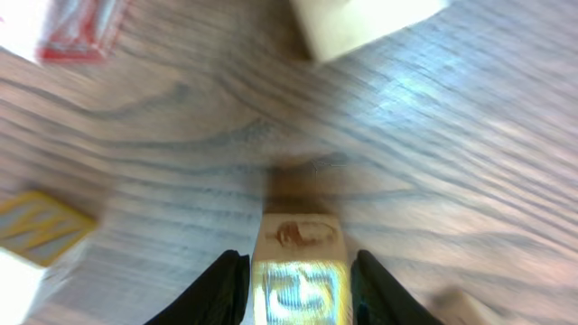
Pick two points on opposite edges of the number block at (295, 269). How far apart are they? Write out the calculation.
Physical span ≈ 2.9 cm
Edge pixels: (252, 269), (348, 269)
Span in the image = 348 - 252 = 96 px
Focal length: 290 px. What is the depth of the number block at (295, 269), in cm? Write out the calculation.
Depth = focal length × physical span / span in the image = 290 × 2.9 / 96 = 8.8 cm
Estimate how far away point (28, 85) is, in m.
0.106
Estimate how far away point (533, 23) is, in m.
0.093
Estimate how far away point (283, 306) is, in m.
0.088
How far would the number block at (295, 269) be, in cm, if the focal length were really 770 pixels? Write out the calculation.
Depth = focal length × physical span / span in the image = 770 × 2.9 / 96 = 23.3 cm
